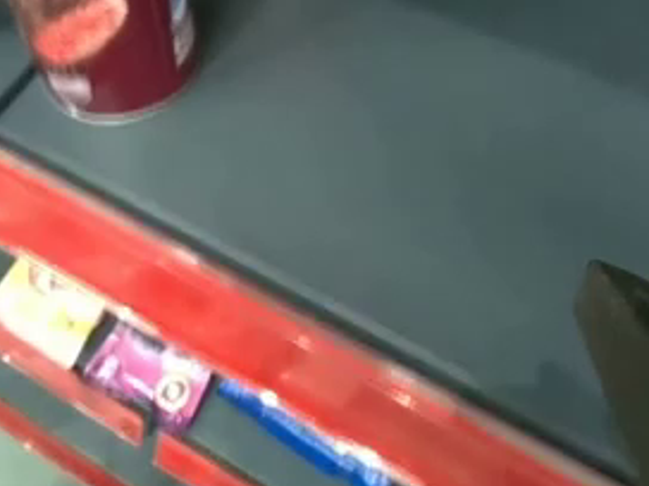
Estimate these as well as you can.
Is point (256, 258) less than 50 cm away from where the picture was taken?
Yep.
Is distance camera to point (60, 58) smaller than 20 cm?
Nope.
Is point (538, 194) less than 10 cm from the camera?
Nope.
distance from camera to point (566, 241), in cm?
Around 28.6 cm.
